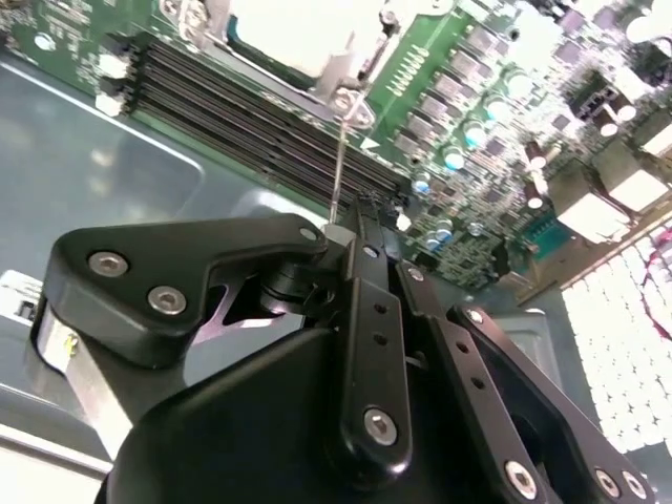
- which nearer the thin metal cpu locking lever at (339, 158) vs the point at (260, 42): the point at (260, 42)
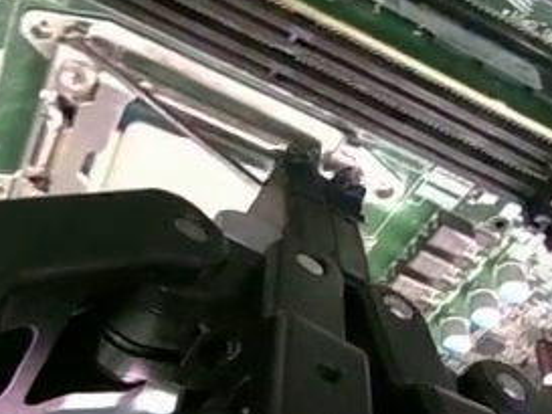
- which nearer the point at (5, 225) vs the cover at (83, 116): the point at (5, 225)
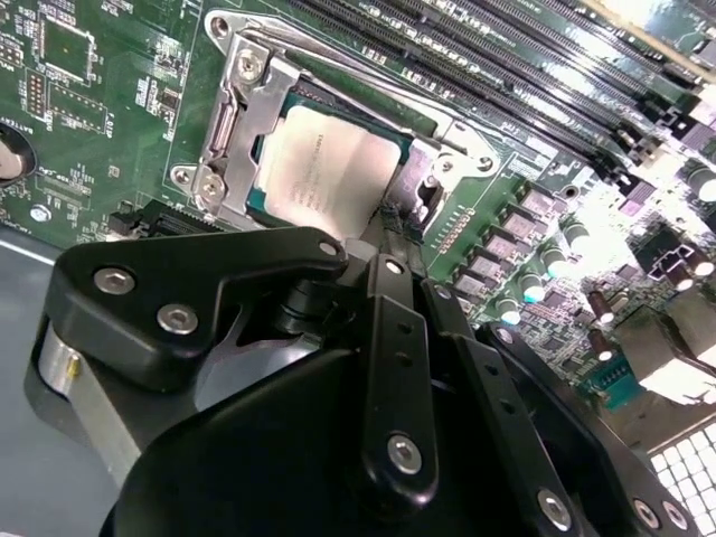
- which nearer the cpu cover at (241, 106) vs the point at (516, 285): the cpu cover at (241, 106)
